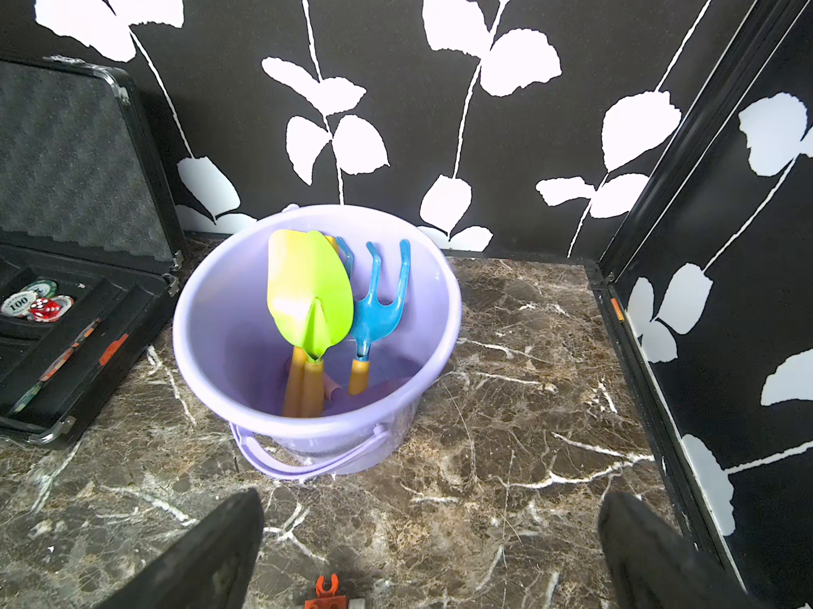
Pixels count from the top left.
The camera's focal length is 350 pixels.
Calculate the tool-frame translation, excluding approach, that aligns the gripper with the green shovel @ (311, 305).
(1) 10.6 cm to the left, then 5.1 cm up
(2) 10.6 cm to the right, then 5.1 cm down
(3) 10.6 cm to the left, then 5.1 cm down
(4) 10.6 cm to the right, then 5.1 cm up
(3) 10.6 cm to the left, then 5.1 cm down

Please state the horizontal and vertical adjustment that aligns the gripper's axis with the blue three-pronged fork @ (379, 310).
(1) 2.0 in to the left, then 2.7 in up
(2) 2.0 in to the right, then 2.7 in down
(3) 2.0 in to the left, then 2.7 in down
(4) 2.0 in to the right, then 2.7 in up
(3) 2.0 in to the left, then 2.7 in down

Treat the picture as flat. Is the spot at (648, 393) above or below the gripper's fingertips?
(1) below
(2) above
(2) above

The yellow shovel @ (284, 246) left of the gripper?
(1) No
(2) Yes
(2) Yes

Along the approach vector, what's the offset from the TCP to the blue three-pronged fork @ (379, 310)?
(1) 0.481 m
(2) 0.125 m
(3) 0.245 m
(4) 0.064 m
(3) 0.245 m

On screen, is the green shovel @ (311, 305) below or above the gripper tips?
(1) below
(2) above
(2) above

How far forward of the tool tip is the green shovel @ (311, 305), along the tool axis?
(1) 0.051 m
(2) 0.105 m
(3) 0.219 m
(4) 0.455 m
(3) 0.219 m

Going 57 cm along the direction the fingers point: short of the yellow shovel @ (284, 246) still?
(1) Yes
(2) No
(2) No

